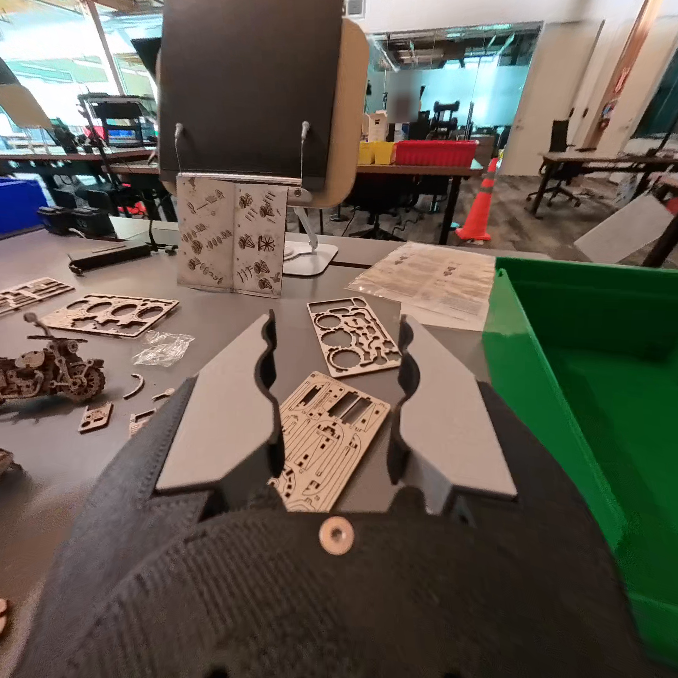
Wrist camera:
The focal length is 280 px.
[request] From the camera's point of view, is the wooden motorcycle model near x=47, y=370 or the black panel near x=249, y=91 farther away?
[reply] the black panel
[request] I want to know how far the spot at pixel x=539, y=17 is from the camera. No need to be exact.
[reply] approximately 4.54 m
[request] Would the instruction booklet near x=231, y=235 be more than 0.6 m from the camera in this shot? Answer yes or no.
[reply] no
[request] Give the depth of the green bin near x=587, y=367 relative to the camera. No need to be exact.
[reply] approximately 0.32 m
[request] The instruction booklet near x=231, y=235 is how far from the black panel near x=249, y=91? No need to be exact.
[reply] approximately 0.20 m
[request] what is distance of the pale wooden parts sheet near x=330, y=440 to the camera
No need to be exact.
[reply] approximately 0.24 m
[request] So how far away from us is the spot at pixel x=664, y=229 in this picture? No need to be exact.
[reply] approximately 1.76 m
